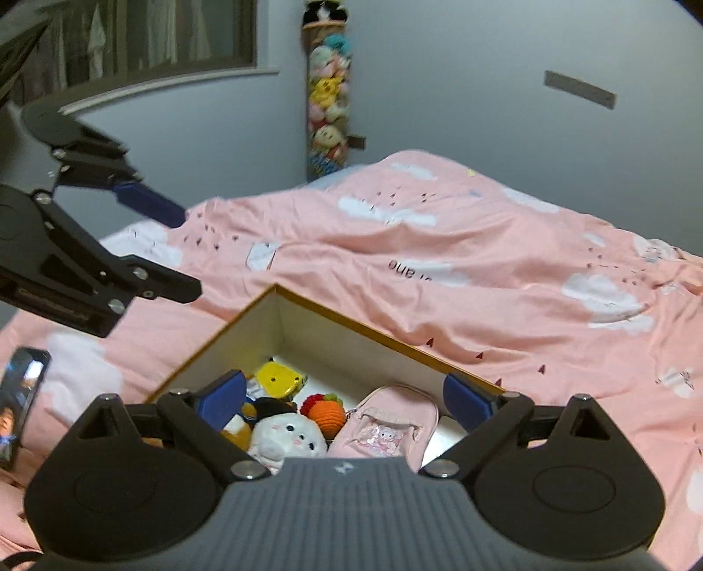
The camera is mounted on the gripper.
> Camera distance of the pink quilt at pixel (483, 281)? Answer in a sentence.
The depth is 52.6 centimetres.
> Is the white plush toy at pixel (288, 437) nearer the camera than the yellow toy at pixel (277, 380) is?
Yes
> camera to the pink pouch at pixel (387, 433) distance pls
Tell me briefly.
Maybe 30.0 centimetres.
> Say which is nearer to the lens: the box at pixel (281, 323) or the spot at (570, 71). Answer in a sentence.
The nearer one is the box at pixel (281, 323).
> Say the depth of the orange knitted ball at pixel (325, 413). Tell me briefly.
Looks like 33.3 centimetres.
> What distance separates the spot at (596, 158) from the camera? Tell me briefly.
About 126.7 centimetres.
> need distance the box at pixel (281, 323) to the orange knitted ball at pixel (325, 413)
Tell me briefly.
approx 13.4 centimetres
